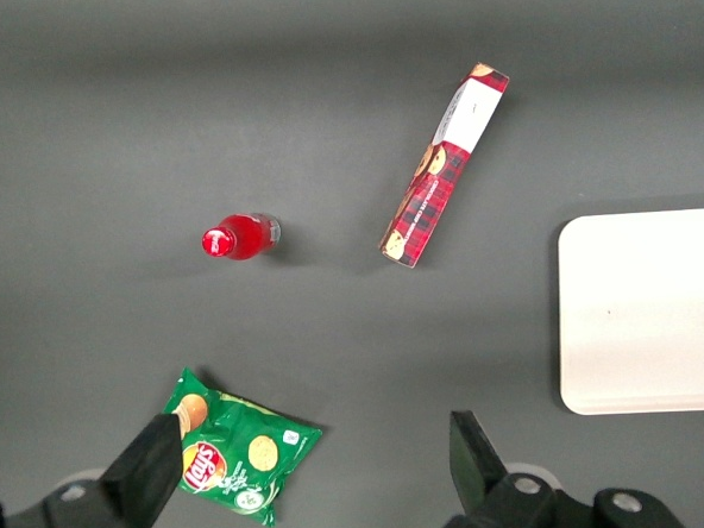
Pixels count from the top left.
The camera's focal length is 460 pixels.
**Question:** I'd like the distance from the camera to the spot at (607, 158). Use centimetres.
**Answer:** 58.5

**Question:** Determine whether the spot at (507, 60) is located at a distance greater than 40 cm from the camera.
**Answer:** Yes.

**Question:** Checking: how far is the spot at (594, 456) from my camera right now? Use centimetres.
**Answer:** 61.7

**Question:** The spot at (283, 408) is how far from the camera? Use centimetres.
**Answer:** 62.1

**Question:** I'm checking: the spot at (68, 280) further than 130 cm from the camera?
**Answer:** No.

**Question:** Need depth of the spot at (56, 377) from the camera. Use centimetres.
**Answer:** 62.3

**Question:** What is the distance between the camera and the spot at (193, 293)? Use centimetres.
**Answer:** 60.6

